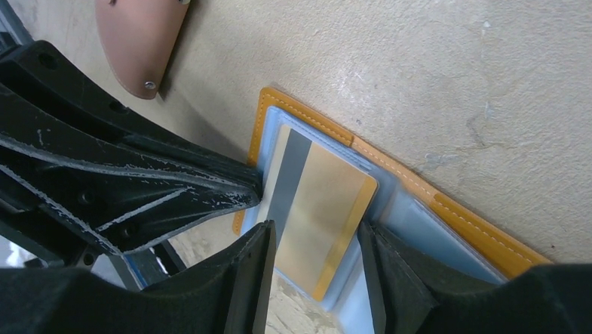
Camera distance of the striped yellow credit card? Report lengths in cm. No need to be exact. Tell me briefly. The camera is 16 cm from the striped yellow credit card.
